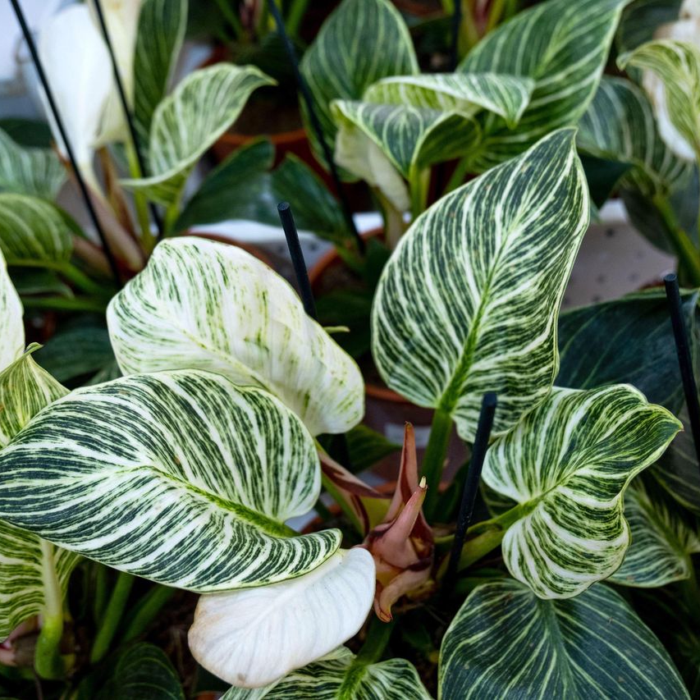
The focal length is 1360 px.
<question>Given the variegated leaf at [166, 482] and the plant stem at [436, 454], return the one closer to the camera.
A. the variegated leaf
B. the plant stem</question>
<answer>A.</answer>
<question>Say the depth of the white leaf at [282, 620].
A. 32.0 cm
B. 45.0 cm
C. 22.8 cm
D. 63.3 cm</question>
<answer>D.</answer>
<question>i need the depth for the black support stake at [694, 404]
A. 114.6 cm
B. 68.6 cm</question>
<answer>B.</answer>
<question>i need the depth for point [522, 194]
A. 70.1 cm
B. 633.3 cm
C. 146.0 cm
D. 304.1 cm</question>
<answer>A.</answer>
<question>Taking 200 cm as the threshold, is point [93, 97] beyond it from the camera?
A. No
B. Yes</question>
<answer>A.</answer>
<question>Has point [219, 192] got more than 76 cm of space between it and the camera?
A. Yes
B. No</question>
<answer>A.</answer>
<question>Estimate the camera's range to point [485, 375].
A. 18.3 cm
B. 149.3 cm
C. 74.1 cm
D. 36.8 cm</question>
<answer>C.</answer>
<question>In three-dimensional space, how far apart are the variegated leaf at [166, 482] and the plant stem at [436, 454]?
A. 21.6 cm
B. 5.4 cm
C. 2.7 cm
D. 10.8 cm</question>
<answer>A.</answer>
